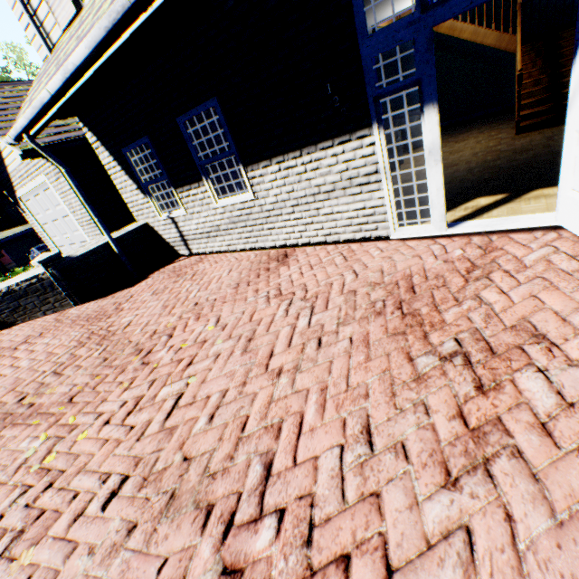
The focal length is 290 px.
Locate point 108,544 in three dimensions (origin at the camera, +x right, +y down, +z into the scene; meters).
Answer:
(-1.12, 1.57, 1.79)

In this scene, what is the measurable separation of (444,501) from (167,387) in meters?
2.51

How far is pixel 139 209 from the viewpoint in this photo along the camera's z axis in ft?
23.5

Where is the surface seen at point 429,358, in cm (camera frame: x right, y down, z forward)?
(111, 55, 229)

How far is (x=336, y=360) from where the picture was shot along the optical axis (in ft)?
8.45

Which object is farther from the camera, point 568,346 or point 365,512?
point 568,346

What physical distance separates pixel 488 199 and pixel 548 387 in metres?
3.41

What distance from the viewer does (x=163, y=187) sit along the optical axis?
6703 millimetres

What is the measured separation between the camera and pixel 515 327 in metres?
2.30

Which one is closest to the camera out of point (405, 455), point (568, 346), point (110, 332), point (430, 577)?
point (430, 577)

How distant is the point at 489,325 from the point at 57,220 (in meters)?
12.8

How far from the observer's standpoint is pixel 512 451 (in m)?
1.58

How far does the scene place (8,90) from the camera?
8820 mm

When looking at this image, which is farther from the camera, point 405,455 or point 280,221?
point 280,221

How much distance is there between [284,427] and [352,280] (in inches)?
83.6

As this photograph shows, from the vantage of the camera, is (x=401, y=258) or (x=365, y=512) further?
(x=401, y=258)

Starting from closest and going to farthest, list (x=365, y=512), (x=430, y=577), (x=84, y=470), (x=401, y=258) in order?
(x=430, y=577) < (x=365, y=512) < (x=84, y=470) < (x=401, y=258)

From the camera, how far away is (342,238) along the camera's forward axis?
15.5 ft

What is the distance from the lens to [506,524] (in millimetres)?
1344

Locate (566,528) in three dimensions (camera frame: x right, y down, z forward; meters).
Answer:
(1.22, 1.05, 1.27)

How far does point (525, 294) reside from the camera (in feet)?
8.46

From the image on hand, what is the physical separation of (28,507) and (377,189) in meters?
4.75

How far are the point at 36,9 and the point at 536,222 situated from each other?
8786mm
